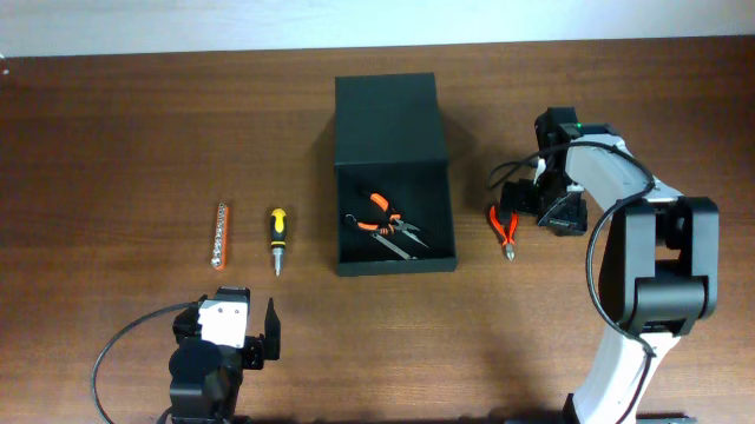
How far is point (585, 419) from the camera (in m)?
0.662
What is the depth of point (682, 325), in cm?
53.2
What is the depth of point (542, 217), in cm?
85.4
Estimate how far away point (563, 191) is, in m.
0.785
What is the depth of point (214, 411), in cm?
60.2
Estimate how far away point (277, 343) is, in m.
0.746
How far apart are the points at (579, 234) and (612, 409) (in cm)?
30.9
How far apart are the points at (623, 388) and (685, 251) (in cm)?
17.2
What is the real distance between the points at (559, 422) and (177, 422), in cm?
48.0
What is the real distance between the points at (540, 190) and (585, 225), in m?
0.113
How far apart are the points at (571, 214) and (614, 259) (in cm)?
33.1
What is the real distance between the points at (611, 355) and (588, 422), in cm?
11.8
